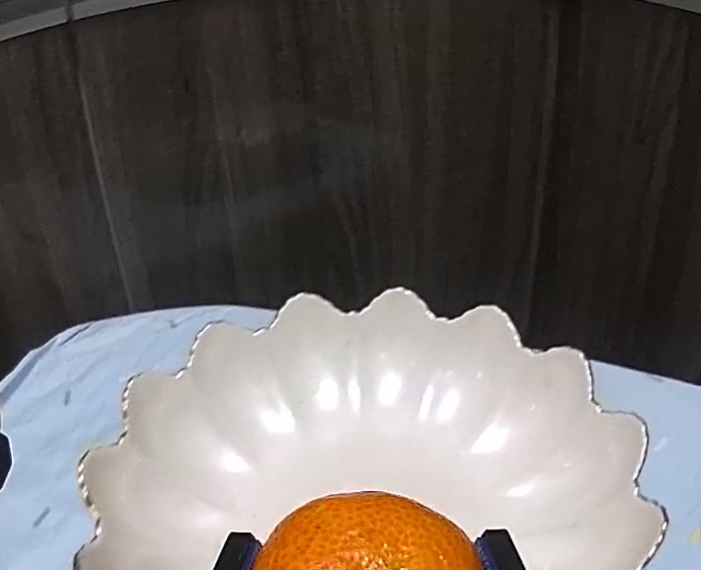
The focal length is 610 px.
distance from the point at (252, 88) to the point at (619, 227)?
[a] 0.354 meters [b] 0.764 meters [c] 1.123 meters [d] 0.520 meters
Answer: a
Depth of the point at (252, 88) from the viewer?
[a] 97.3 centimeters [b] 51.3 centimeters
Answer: b
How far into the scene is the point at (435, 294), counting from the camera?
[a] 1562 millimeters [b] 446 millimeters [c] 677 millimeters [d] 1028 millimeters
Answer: c
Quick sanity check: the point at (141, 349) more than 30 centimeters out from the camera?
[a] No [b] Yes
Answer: b
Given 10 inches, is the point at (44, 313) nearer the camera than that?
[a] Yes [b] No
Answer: b
